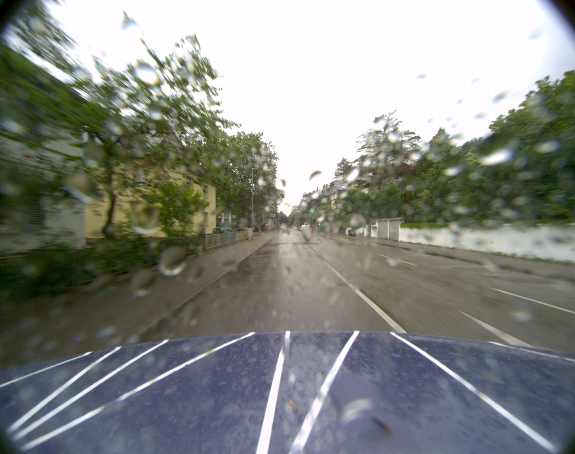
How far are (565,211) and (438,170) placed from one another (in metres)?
25.0

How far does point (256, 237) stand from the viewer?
29404 mm

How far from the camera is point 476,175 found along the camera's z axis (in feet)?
38.9

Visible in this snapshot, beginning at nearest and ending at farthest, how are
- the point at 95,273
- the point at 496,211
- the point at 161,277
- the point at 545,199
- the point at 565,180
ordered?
the point at 95,273
the point at 161,277
the point at 565,180
the point at 545,199
the point at 496,211

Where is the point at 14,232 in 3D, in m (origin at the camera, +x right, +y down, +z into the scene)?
(-7.34, 0.15, 5.50)

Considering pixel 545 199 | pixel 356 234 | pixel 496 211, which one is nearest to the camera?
pixel 545 199

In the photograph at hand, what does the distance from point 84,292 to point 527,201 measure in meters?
16.8

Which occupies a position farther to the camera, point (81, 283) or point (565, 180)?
point (565, 180)

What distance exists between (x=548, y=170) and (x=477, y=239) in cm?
440

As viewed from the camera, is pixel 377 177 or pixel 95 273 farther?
pixel 377 177

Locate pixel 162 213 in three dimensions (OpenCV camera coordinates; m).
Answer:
(-5.87, -0.64, 9.61)

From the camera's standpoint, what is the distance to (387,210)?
2700cm

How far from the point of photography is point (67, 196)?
4.79 m

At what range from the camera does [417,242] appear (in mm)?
17073

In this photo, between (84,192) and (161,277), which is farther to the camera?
(161,277)

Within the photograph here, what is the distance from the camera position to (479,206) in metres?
11.7

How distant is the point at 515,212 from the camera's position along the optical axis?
9.85m

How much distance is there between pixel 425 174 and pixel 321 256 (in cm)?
2892

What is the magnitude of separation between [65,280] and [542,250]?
53.4 ft

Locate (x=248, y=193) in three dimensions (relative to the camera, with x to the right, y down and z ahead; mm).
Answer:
(-6308, -5361, 33007)

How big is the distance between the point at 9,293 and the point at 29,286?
540mm

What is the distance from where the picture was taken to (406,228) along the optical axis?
743 inches

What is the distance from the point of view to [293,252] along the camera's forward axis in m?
12.1
